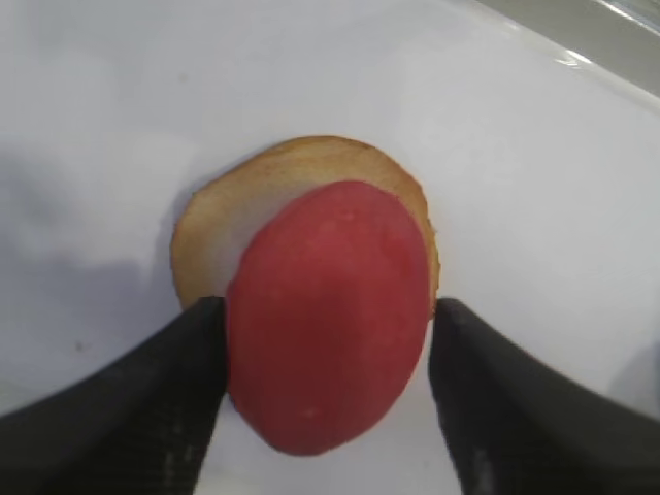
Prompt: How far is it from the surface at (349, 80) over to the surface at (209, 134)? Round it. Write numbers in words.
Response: Six centimetres

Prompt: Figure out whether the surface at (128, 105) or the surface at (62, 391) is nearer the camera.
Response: The surface at (62, 391)

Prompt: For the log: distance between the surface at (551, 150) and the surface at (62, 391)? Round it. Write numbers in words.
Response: Nineteen centimetres

